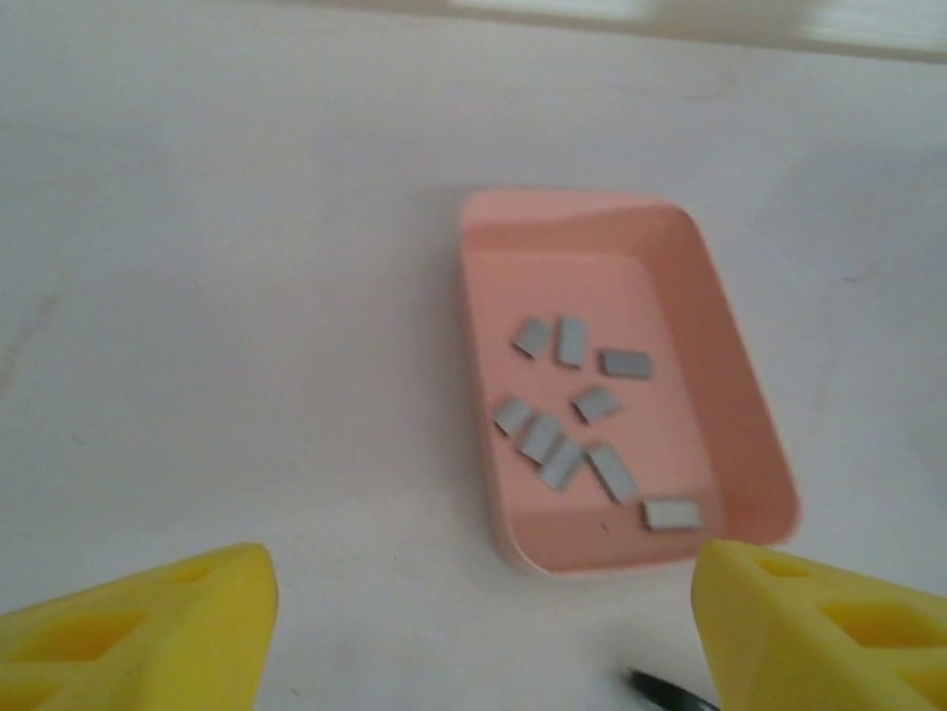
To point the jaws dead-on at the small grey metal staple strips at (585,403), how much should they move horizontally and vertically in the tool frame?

5.1 cm to the right / 7.2 cm down

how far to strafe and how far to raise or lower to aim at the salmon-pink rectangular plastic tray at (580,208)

5.2 cm to the right / 1.0 cm up

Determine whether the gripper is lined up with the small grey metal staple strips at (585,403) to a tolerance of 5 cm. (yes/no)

no

